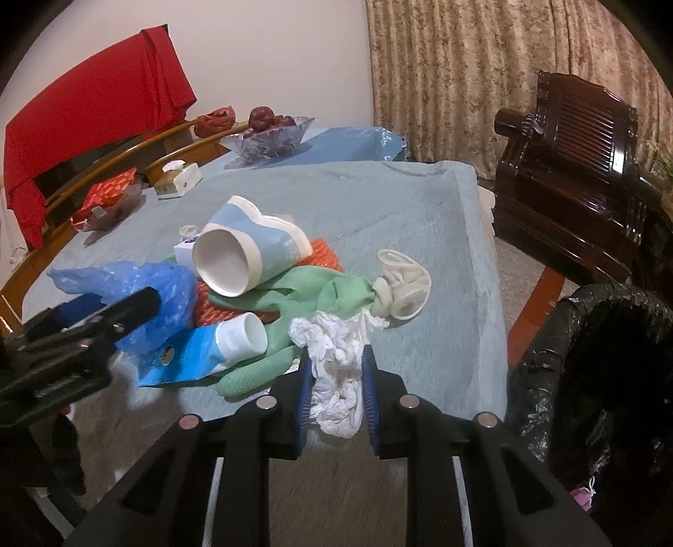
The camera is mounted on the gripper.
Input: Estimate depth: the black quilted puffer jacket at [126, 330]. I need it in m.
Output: No black quilted puffer jacket in view, so I can't say.
Input: Determine whether the blue tube is located at a distance greater than 0.2 m from the camera.
Output: No
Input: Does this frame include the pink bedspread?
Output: No
Input: distance camera the blue packet at [189, 358]
I need it in m.
Output: Approximately 0.160 m
